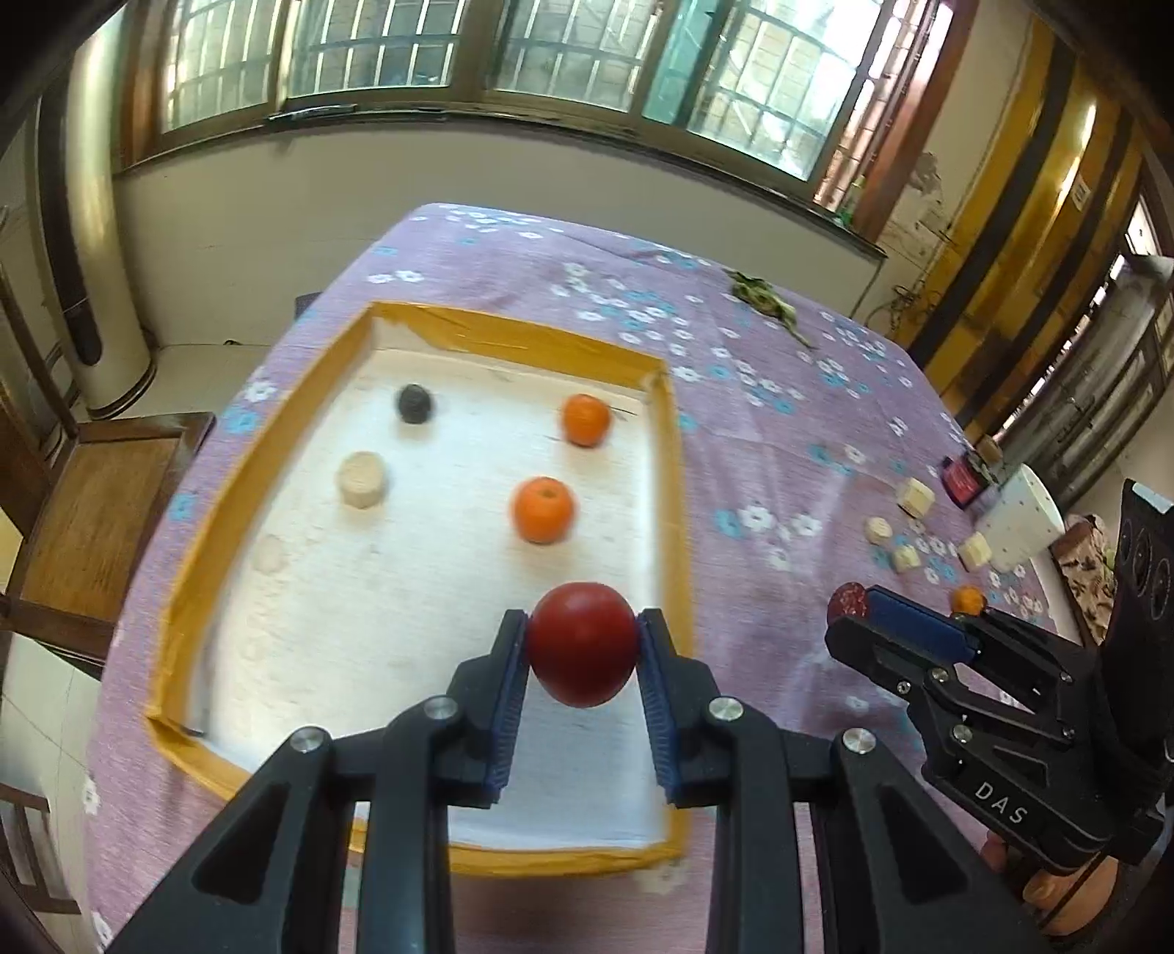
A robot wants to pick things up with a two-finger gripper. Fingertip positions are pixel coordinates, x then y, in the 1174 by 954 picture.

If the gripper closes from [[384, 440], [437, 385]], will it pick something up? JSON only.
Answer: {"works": true}

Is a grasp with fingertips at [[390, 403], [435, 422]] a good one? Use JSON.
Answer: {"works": true}

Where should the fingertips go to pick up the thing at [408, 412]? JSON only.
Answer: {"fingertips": [[376, 429], [448, 393]]}

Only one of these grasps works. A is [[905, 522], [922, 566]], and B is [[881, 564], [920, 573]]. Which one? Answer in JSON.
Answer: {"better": "B", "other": "misses"}

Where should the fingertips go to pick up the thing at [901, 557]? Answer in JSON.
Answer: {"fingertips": [[895, 546], [905, 584]]}

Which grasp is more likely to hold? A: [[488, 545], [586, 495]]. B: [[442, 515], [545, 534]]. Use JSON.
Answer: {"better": "A", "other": "finger_hits_object"}

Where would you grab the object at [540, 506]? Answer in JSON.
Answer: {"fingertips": [[492, 505], [589, 534]]}

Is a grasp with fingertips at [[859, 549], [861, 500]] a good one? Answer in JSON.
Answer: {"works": false, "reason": "slips"}

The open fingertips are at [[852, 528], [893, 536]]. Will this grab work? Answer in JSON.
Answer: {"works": true}

